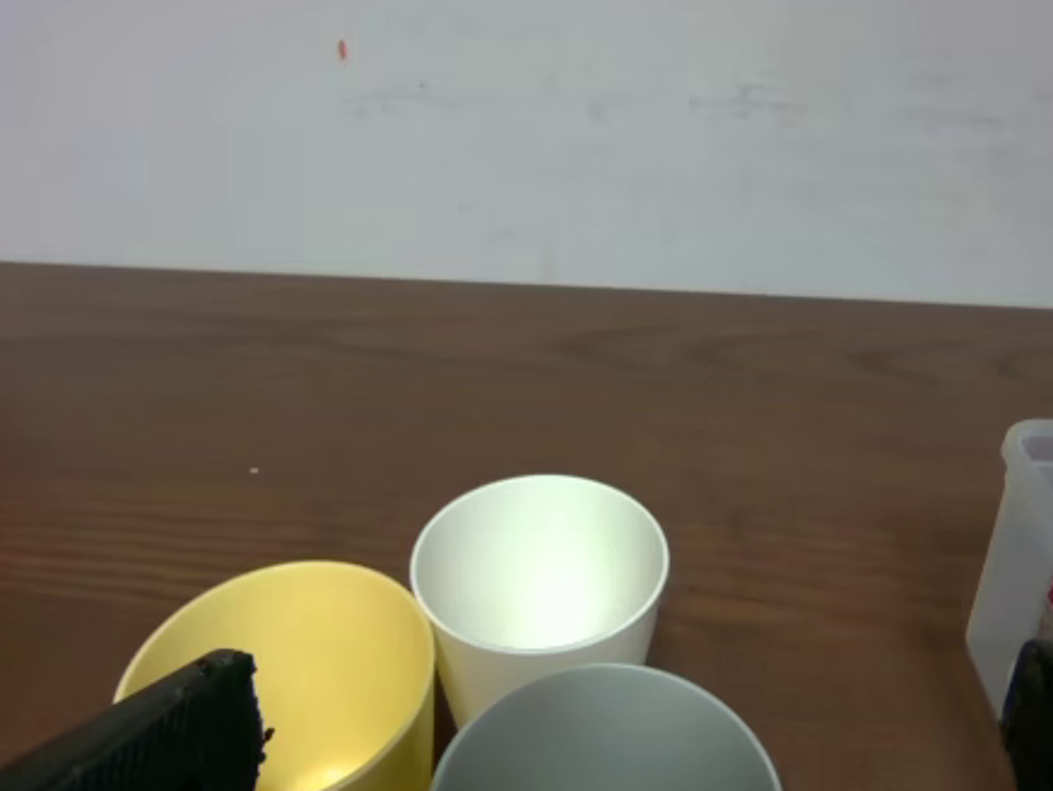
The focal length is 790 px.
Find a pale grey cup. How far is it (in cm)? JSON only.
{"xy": [608, 756], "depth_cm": 20.7}
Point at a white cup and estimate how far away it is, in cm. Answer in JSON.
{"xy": [540, 565], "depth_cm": 27.4}
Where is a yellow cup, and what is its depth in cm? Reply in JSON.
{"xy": [331, 625], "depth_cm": 23.0}
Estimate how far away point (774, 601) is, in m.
0.336
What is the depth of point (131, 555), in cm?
34.2
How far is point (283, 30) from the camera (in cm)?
51.2
